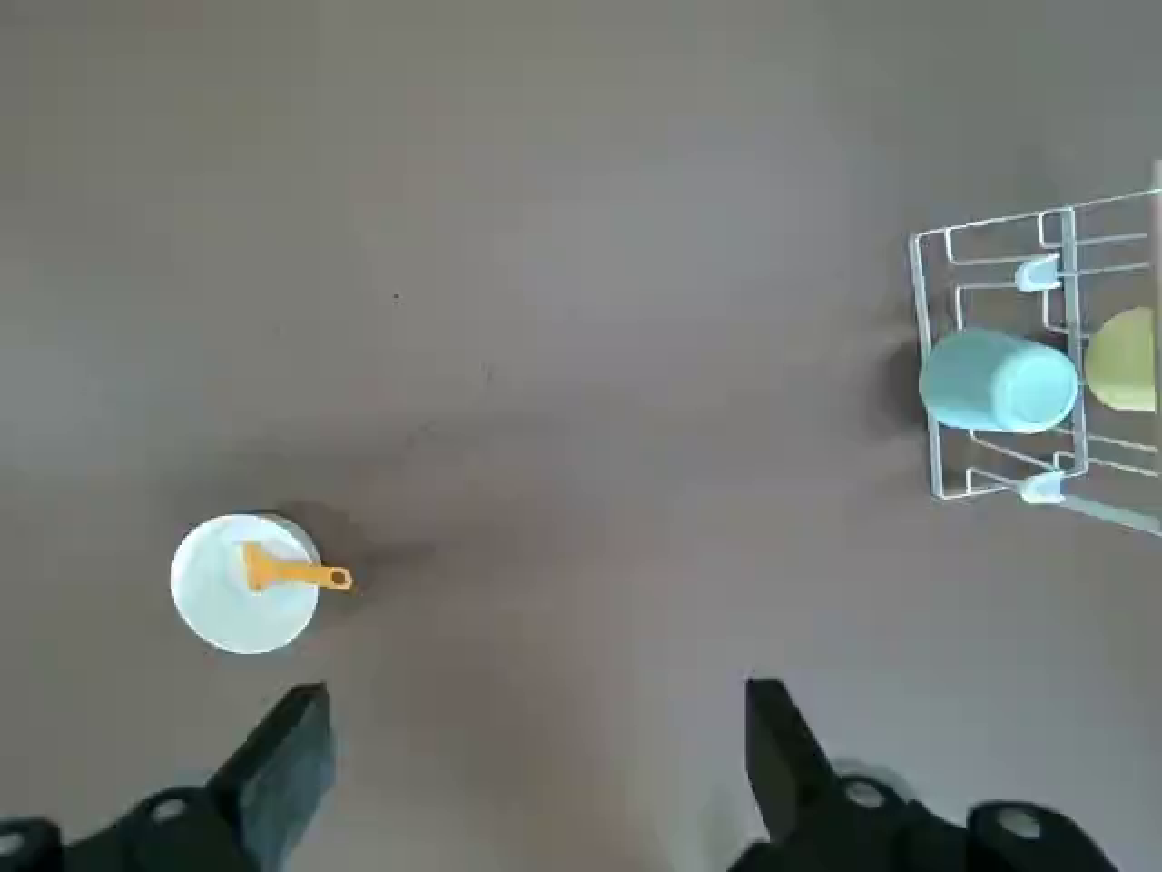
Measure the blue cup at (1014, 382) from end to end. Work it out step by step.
Real span ≈ 11.4 cm
Endpoints: (922, 374), (1077, 388)
Apparent span = sqrt((1077 - 922)^2 + (388 - 374)^2) = 156 px
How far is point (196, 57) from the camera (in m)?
0.548
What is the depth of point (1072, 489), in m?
0.618
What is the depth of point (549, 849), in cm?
66.8
